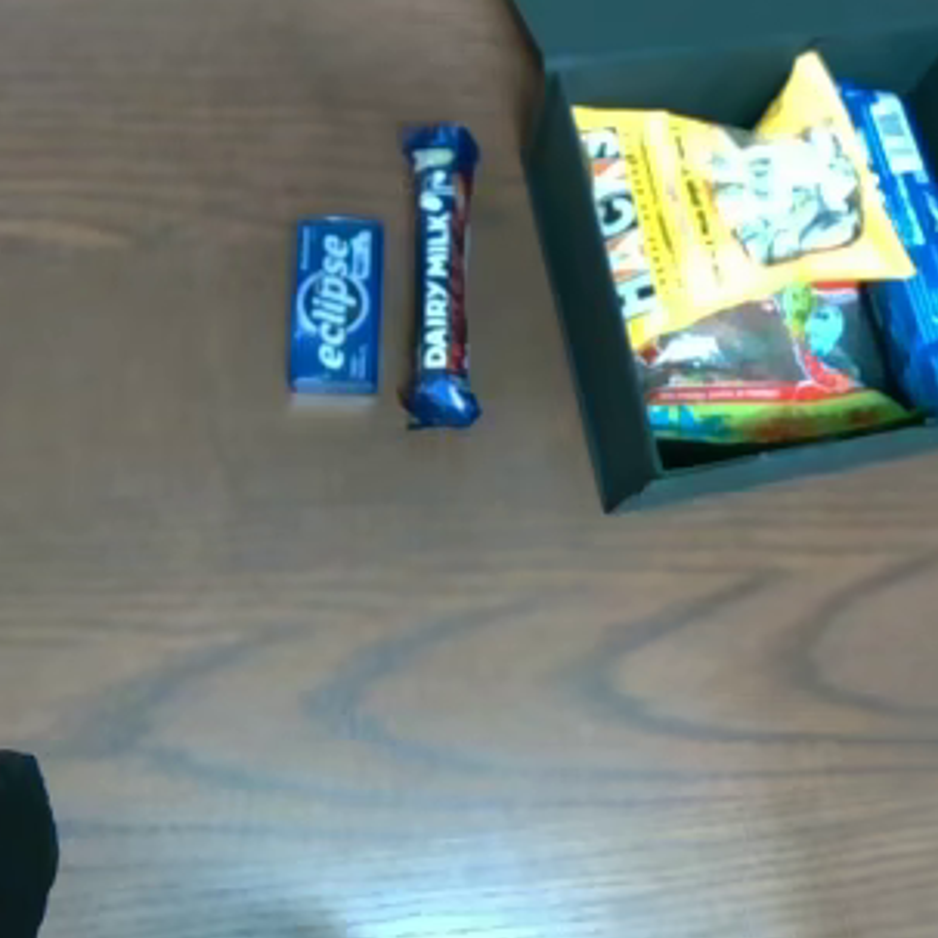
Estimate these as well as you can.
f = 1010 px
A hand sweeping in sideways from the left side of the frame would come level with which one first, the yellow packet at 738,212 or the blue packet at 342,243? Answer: the blue packet
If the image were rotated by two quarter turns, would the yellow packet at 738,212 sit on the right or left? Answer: left
